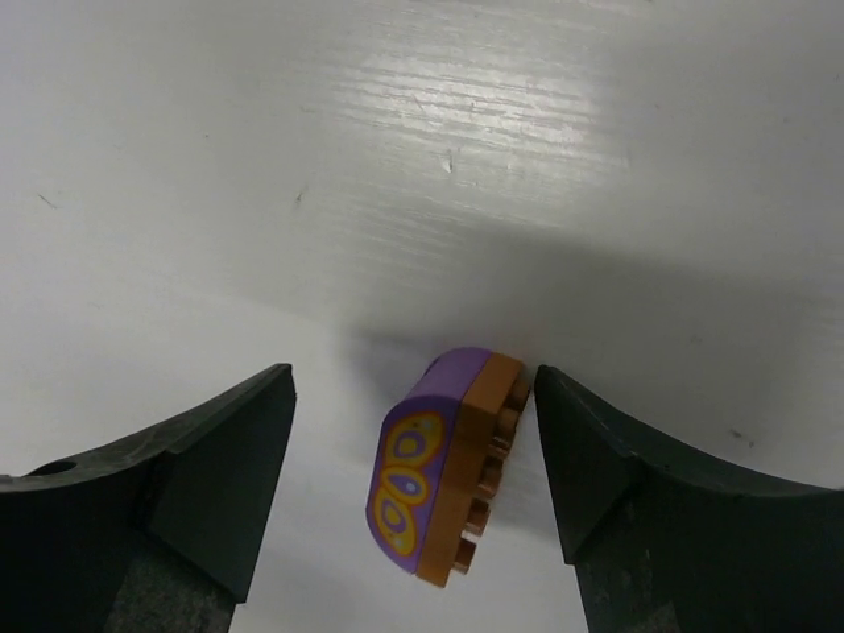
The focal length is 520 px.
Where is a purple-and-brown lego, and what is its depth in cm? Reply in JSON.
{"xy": [442, 468], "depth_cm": 13.1}
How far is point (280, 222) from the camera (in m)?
0.164
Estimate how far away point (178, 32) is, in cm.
15.5
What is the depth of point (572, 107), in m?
0.125
